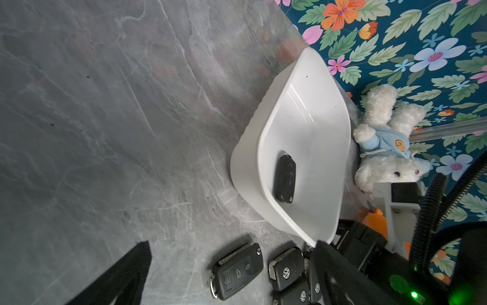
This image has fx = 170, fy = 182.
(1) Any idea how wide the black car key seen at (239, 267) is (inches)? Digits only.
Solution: 1.4
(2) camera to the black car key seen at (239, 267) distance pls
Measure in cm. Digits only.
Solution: 18.2
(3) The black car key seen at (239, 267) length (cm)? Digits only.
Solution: 6.5
